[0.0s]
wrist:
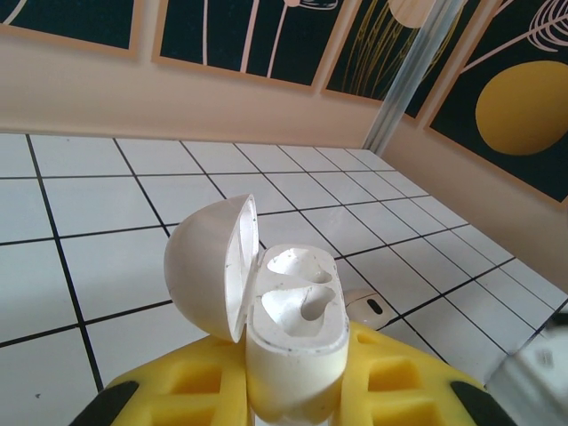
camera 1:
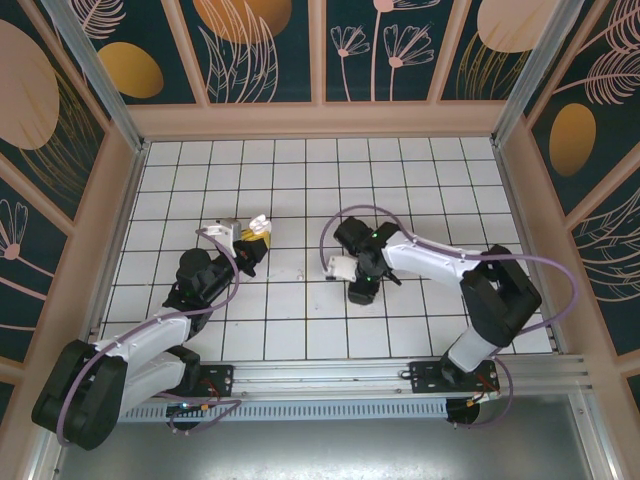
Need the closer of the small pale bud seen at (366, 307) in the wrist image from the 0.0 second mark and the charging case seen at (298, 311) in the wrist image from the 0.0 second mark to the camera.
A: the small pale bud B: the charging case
B
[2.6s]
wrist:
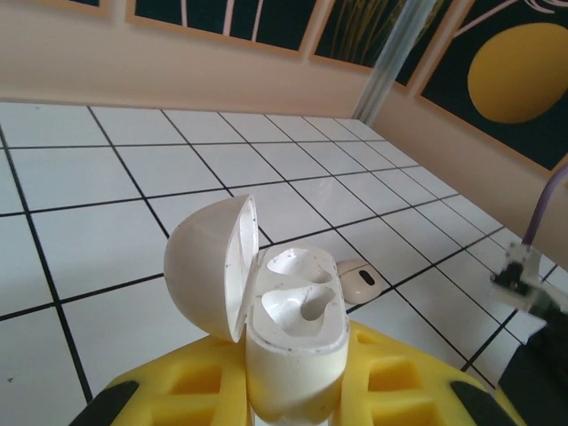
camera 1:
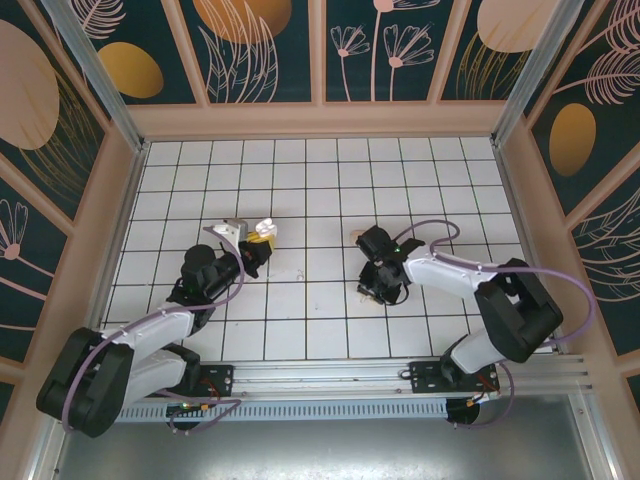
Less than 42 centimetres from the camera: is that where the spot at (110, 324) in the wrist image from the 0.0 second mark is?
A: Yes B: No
A
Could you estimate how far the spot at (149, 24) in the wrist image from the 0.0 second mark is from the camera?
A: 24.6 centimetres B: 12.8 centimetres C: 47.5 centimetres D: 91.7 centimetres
C
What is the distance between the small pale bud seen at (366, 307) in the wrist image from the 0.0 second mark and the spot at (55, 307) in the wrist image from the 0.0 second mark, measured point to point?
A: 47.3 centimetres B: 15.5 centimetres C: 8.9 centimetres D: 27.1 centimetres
D
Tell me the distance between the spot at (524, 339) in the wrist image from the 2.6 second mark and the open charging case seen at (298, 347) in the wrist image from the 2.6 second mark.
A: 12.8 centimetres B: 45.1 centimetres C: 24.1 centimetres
B
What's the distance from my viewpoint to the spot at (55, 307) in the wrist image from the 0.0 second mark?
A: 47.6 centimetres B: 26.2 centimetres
B
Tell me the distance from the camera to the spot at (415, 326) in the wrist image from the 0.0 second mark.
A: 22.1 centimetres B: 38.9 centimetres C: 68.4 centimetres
B
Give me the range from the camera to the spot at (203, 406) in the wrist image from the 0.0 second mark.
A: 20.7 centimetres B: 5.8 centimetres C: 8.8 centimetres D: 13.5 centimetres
B
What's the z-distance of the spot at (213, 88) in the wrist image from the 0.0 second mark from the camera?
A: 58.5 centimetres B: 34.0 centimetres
A
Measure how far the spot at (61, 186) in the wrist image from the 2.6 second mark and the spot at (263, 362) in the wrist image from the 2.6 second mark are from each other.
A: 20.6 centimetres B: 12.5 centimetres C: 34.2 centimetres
C
